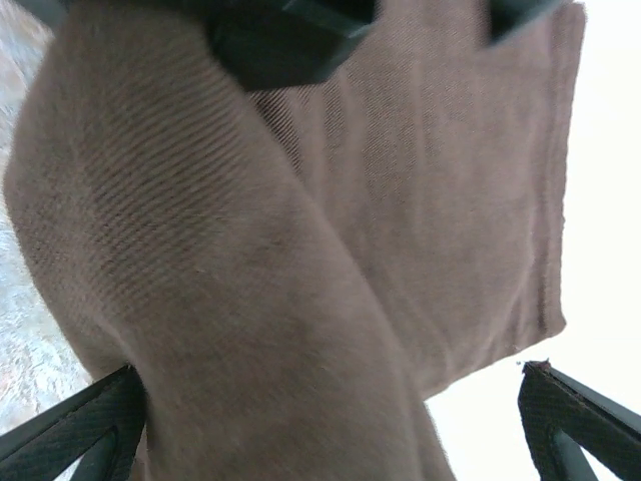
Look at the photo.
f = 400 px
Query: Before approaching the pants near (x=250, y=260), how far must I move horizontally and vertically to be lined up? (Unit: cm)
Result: 1.6 cm to the left / 3.7 cm up
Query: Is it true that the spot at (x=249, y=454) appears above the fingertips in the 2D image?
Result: no
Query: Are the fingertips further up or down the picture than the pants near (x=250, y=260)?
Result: down
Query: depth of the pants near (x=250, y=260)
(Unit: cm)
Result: 7.5 cm
